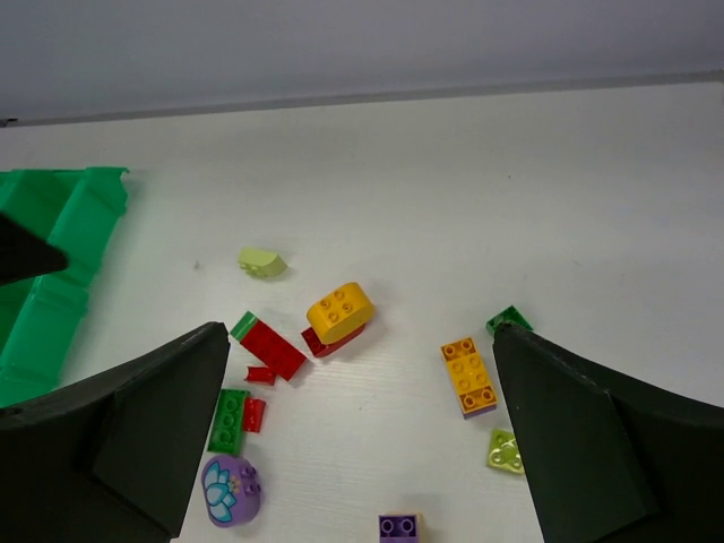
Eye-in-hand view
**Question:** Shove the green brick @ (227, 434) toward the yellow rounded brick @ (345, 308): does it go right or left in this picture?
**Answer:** Right.

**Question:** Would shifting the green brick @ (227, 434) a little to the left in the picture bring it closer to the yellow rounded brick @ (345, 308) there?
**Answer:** No.

